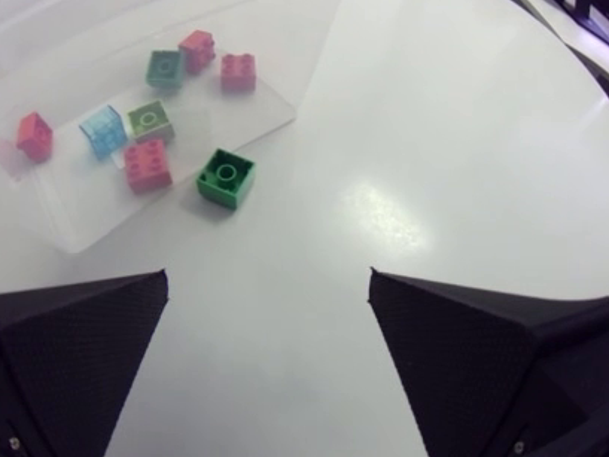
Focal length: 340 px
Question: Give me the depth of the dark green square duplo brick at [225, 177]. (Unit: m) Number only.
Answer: 0.238

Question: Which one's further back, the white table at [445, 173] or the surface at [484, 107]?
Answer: surface at [484, 107]

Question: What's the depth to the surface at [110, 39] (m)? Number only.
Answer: 0.096

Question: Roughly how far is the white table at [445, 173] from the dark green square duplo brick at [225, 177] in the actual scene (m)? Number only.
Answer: 0.195

